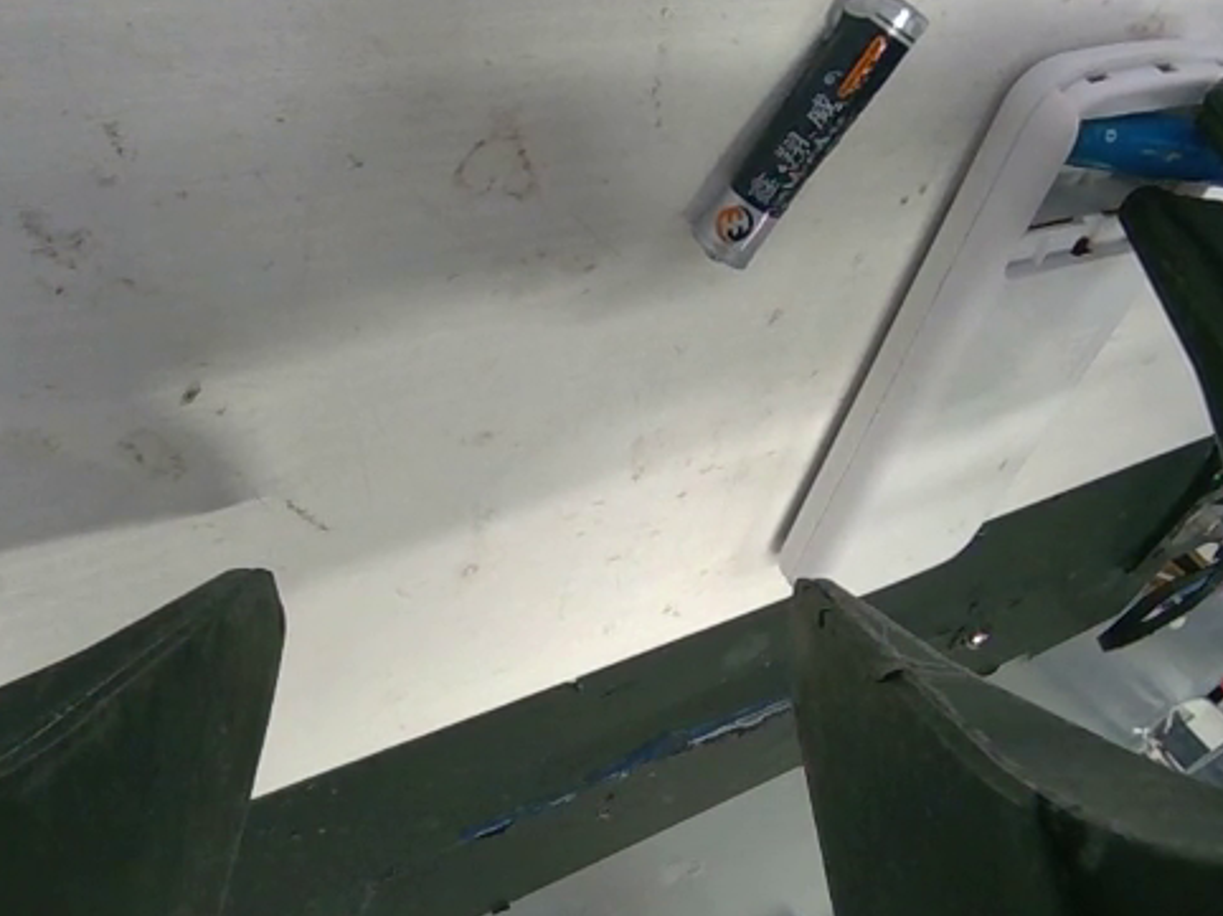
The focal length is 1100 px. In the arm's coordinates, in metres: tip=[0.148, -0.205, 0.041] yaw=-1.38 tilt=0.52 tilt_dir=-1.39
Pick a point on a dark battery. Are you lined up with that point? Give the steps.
Dark battery: pixel (879, 24)
Where the gripper would land: (426, 424)
Offset right in the picture ≈ 0.066 m
Offset up in the picture ≈ 0.051 m
Picture right, in the arm's axes = (cos(yaw), sin(yaw)) = (cos(-1.38), sin(-1.38)) = (0.190, -0.982)
Picture up, in the arm's axes = (-sin(yaw), cos(yaw)) = (0.982, 0.190)
Move = offset right × picture right + offset up × picture up = 0.066 × (0.190, -0.982) + 0.051 × (0.982, 0.190) = (0.063, -0.055) m
Goal = tip + move = (0.148, -0.205) + (0.063, -0.055) = (0.211, -0.260) m
Distance to move = √(0.063² + (-0.055)²) = 0.084 m
Lined up (within 0.02 m)? 0.084 ≥ 0.02, so no
